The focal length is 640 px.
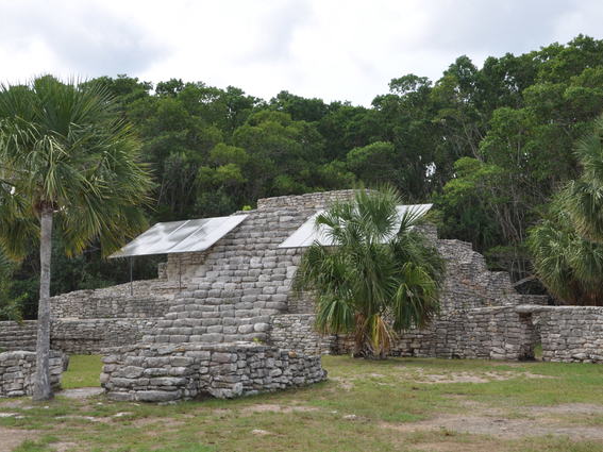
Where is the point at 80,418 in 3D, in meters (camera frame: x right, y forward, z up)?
(-2.44, 7.01, -2.12)

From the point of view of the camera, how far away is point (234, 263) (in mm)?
16060

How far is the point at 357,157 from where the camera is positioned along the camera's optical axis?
31116 mm

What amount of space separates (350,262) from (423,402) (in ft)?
15.0

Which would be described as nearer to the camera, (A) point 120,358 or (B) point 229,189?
(A) point 120,358

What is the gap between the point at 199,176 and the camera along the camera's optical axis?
94.2 feet

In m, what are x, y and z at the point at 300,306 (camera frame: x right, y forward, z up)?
(-0.02, 14.40, -1.82)

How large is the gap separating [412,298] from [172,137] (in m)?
19.6

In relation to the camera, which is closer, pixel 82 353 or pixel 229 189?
pixel 82 353

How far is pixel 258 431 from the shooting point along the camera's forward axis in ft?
20.3

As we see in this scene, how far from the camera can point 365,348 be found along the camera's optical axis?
12.9 m

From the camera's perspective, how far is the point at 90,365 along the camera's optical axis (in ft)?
43.9

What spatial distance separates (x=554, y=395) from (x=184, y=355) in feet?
15.9

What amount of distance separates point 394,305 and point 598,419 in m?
5.48

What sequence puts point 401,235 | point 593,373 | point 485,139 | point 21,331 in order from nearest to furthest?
point 593,373, point 401,235, point 21,331, point 485,139

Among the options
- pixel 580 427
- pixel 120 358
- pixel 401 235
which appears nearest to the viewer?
pixel 580 427

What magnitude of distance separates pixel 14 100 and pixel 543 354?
1064 centimetres

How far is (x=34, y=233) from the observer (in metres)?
9.26

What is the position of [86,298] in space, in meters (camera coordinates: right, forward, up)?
(-6.52, 19.28, -2.19)

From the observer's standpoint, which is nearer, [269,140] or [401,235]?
[401,235]

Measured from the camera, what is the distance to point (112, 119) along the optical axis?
28.9 ft

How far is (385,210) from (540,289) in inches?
721

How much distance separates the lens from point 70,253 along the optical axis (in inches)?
364
